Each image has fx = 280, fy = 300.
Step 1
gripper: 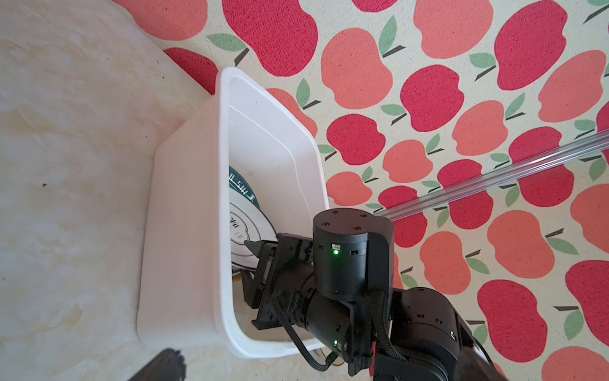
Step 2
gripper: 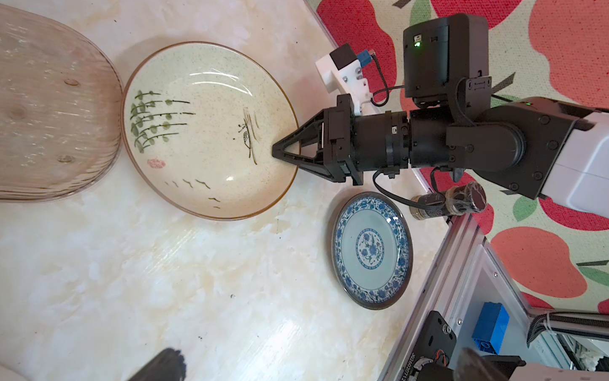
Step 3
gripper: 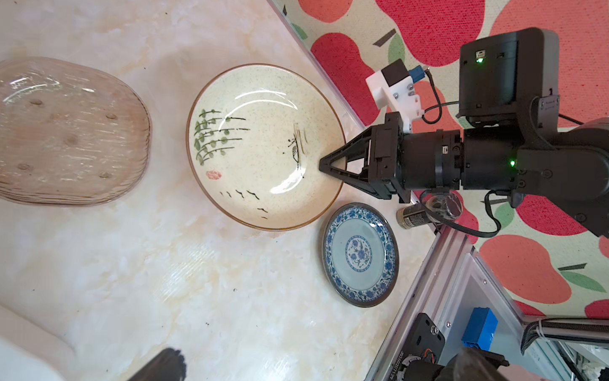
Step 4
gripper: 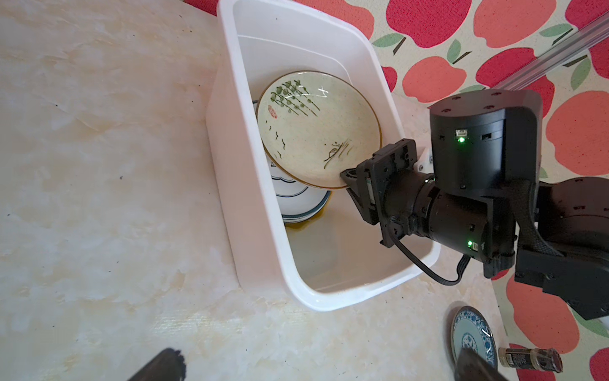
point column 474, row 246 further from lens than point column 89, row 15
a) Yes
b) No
b
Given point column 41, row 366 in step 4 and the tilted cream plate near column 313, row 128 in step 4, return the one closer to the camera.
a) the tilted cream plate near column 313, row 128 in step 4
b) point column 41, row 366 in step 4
b
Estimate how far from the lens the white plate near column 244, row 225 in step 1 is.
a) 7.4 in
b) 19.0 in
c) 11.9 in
b
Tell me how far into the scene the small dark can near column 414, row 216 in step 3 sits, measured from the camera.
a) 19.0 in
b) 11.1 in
a
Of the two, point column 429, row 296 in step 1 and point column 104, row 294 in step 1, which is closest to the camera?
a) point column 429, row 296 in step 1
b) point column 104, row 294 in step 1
a
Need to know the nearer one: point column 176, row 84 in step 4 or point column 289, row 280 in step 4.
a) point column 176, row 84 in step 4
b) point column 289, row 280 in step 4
b
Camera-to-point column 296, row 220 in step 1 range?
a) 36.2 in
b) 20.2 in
b
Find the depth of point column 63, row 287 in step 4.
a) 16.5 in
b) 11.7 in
b
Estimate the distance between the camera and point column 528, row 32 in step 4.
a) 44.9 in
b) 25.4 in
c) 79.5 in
b
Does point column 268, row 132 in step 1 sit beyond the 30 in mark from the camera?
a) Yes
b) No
b
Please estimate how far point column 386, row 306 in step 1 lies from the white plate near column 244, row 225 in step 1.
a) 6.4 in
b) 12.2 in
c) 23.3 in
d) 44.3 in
b
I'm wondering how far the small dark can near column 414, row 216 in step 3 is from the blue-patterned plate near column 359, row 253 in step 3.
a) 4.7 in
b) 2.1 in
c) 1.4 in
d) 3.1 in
a
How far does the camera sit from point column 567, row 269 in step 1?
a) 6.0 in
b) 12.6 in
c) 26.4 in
c
